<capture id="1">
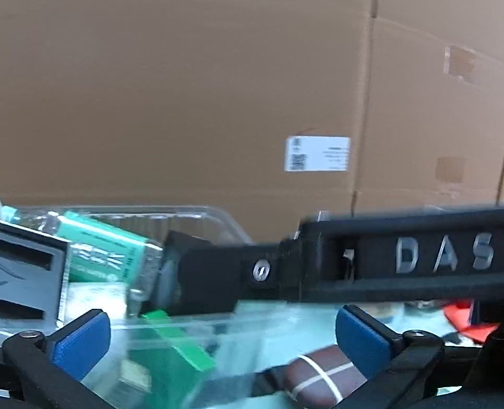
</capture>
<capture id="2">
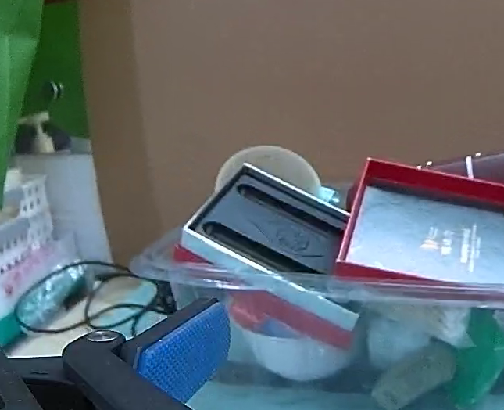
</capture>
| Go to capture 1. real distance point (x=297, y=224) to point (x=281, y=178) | 0.061 m |
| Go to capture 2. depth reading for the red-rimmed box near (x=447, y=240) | 0.369 m |
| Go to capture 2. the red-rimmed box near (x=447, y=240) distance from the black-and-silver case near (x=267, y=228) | 0.127 m |
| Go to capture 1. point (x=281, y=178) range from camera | 0.438 m |
